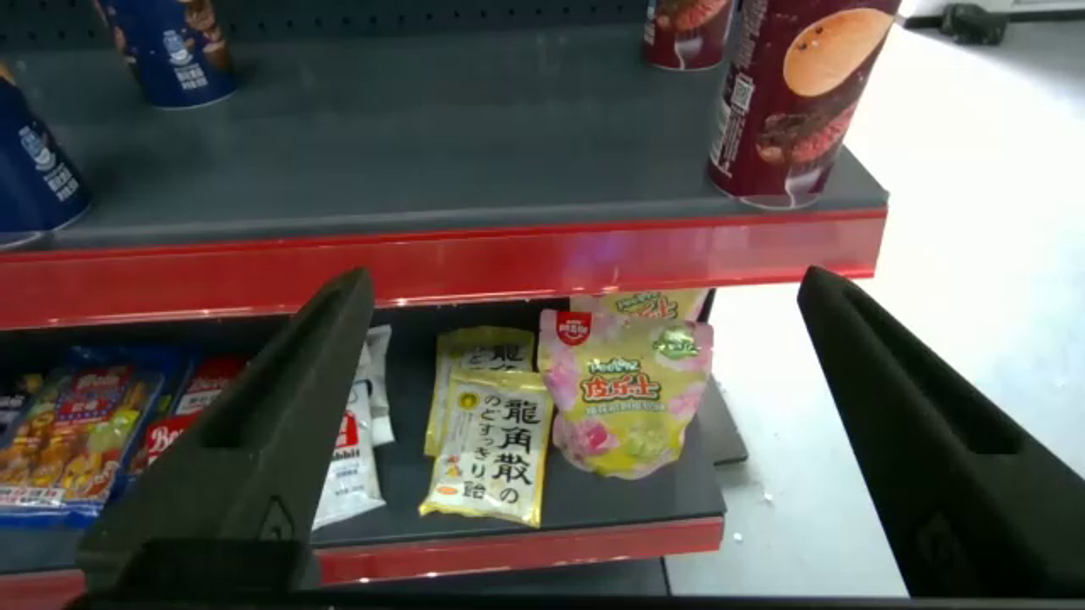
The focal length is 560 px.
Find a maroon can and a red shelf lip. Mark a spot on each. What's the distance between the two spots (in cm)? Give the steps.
Maroon can: at (811, 41), depth ≈ 25.1 cm
Red shelf lip: at (234, 278), depth ≈ 30.0 cm
Gap in the image plane ≈ 30.5 cm
Depth gap = 30.0 − 25.1 = 4.9 cm
Straight-line distance = √(gap in the image plane² + depth gap²) = √(30.5² + 4.9²) = 30.9 cm
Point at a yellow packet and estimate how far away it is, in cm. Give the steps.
Pixel: (492, 460)
Opposite edges: (479, 516), (497, 371)
Apparent span = √((497 − 479)² + (516 − 371)²) = 146 px
Real span ≈ 18.4 cm
Depth = focal length × real span / apparent span = 560 × 18.4 / 146 = 70.6 cm
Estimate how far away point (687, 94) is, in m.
0.414
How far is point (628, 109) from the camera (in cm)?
39.7
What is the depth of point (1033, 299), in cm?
155.0
